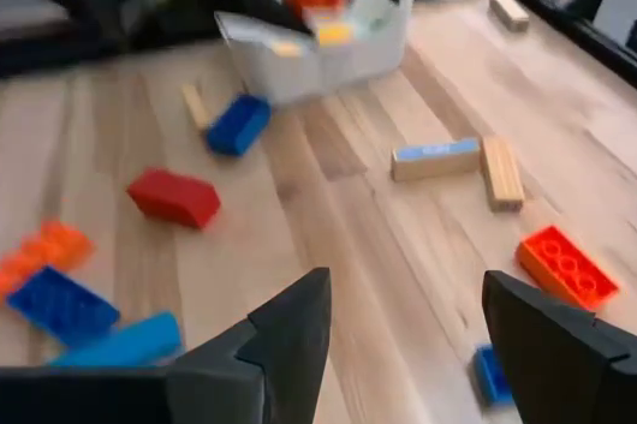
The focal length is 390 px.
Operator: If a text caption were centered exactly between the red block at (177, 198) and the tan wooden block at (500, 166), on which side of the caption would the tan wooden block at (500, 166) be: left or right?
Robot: Right
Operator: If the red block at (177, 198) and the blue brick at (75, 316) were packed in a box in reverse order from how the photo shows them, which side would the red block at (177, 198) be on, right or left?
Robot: Left
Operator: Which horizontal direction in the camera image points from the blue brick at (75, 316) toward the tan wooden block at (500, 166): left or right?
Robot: Right
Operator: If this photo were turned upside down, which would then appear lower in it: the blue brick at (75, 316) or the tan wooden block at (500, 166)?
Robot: The tan wooden block
